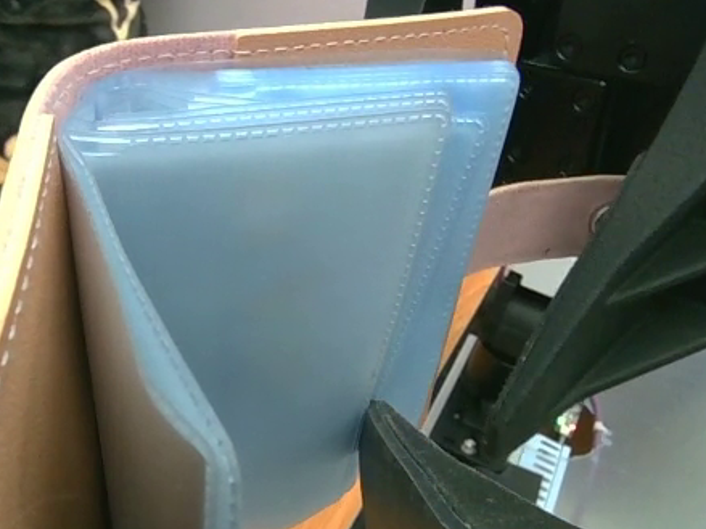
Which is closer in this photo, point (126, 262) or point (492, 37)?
point (126, 262)

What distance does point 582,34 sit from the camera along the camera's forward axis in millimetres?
180

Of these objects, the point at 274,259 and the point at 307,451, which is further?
the point at 307,451

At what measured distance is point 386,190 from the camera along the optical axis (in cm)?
10.7

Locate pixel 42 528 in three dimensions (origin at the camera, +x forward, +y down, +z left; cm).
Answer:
(7.1, 2.9, 3.4)

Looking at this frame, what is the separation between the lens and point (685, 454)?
69.6cm

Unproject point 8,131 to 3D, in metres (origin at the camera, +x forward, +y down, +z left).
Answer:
(0.694, -0.142, 0.360)

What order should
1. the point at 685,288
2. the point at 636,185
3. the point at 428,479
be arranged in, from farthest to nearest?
the point at 685,288
the point at 636,185
the point at 428,479

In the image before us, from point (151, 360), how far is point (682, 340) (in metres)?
0.142

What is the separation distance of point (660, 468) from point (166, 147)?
693mm

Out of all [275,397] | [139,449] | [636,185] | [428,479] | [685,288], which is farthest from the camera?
[685,288]

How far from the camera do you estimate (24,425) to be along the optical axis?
64 mm

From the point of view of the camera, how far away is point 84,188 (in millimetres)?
76

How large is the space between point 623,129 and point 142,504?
0.519 ft

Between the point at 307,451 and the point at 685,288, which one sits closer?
the point at 307,451

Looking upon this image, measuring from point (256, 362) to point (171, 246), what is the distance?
1.07 inches

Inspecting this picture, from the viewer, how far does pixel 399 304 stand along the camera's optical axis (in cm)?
12.1

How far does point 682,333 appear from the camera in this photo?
0.569 feet

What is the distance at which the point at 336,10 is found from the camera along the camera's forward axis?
0.901 metres

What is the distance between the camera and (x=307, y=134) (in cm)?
9.6

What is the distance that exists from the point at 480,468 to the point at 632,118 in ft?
1.632

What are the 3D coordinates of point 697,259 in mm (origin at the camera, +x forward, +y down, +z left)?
(159, -1, -72)
